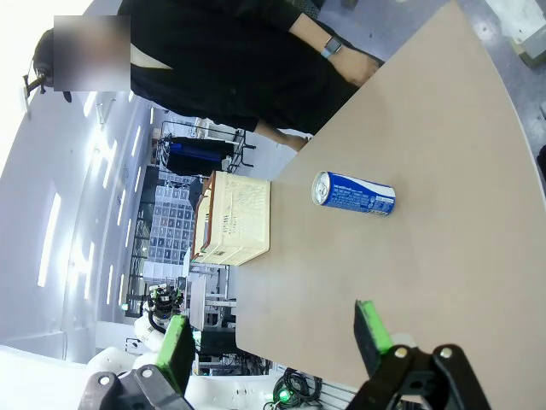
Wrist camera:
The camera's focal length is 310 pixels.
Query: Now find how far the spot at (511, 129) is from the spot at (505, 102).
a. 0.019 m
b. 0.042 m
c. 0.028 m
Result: b
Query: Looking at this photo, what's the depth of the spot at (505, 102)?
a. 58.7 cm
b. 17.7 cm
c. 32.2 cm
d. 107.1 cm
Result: c
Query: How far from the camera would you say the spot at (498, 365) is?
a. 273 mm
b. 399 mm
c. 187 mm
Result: a
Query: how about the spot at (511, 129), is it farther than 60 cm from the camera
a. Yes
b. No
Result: b
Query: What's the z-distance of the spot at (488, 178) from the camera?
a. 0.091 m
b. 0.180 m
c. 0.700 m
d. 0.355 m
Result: d
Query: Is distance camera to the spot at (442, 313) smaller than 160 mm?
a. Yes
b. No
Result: b
